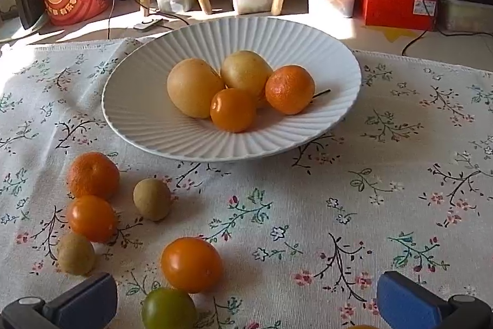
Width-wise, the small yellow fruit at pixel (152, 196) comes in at 1 inch.
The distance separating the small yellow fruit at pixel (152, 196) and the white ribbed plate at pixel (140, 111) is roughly 3 inches.
